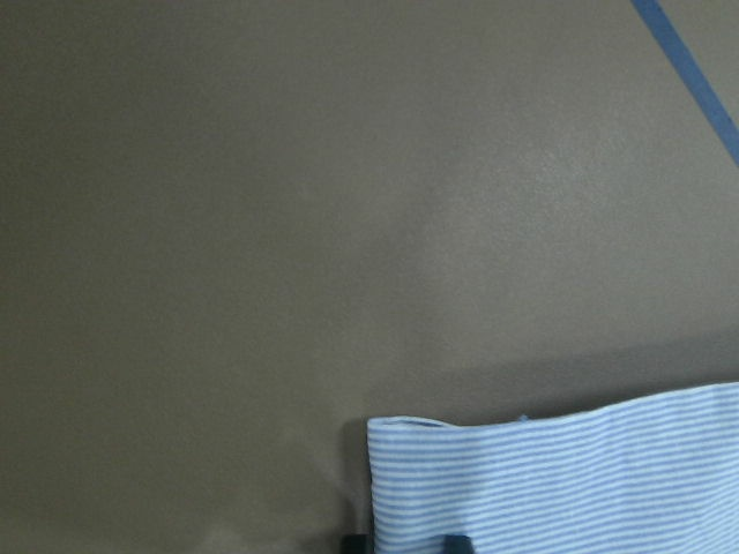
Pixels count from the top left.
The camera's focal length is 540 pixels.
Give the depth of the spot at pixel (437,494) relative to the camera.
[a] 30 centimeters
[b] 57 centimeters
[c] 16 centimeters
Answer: c
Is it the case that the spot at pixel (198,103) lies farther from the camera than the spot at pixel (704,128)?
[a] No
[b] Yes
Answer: a
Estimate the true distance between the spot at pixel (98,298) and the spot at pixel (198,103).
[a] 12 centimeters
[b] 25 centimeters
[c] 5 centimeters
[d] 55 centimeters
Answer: c
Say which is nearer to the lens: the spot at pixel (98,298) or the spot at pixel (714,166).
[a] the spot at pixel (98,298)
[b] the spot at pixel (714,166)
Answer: a
